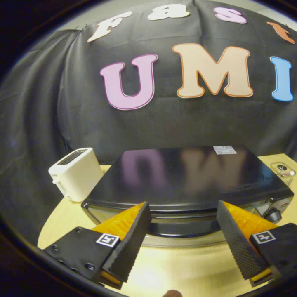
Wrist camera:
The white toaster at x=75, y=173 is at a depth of 0.423 m.
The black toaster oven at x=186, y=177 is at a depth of 0.200 m.
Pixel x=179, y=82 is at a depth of 0.510 m.
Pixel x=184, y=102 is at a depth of 0.546 m.
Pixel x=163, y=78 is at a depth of 0.520 m.
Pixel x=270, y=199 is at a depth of 0.111 m.
